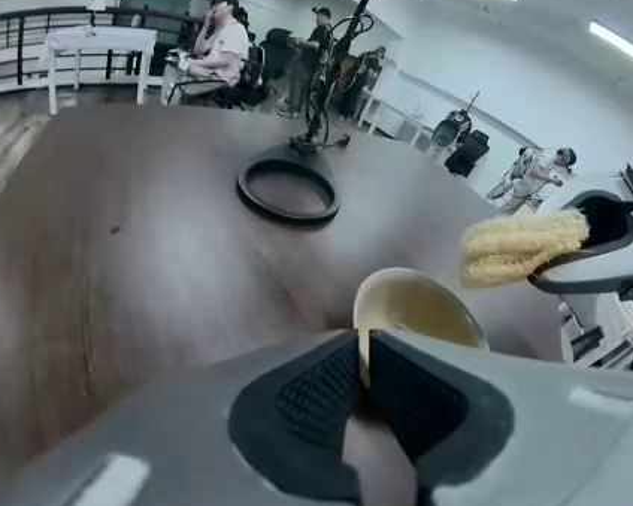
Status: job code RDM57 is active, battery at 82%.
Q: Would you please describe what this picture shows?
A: A gripper holds a pale bowl over a dark wooden table while another gripper holds a yellowish, fibrous scrubber, with a black ring on the table and several people in the room behind.
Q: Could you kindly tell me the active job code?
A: The active job code is RDM57.
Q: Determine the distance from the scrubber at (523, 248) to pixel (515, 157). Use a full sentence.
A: In the real scene, the scrubber at (523, 248) and pixel (515, 157) are separated by 389.3 cm, point to point.
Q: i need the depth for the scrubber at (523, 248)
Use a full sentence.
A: The depth of the scrubber at (523, 248) is 10.5 cm.
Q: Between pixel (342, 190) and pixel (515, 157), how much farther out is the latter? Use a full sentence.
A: From the camera, pixel (515, 157) is more distant than pixel (342, 190) by 200.9 cm.
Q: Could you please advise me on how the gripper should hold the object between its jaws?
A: Keep a steady, gentle grip on its rim so that it neither slips nor gets damaged.
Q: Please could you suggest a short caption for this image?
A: Two grippers at a washing-up task
